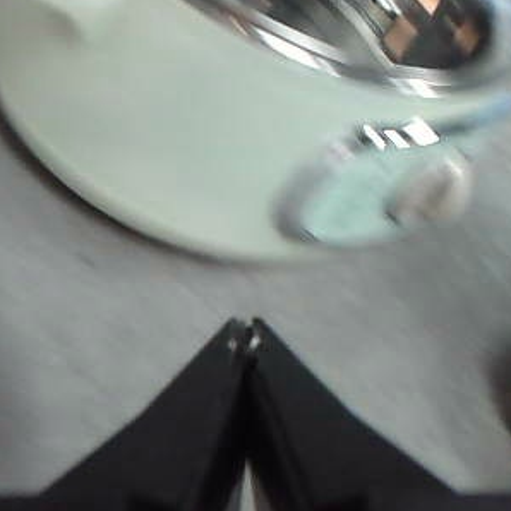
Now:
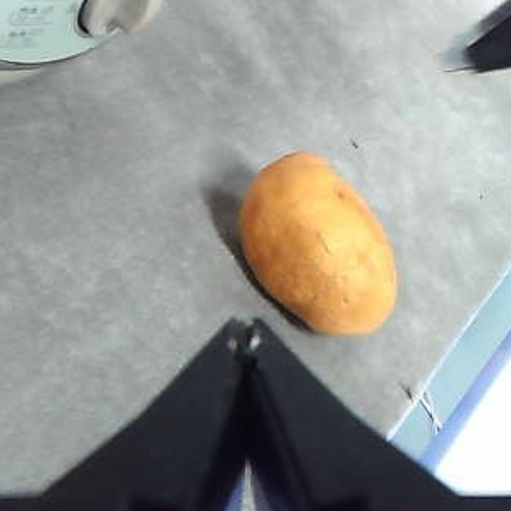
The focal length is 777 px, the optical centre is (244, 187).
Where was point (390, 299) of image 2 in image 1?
out of view
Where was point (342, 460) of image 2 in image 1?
on the gripper
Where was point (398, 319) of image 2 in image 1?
out of view
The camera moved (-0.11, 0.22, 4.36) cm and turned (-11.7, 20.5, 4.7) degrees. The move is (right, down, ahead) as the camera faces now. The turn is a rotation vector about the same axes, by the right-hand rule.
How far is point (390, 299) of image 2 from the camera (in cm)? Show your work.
Same point in image 1: out of view, so can't triangulate
Depth ≈ 36.8 cm
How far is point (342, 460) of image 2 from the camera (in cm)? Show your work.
Same point in image 1: it moves with the camera, so can't triangulate
Depth ≈ 8.4 cm
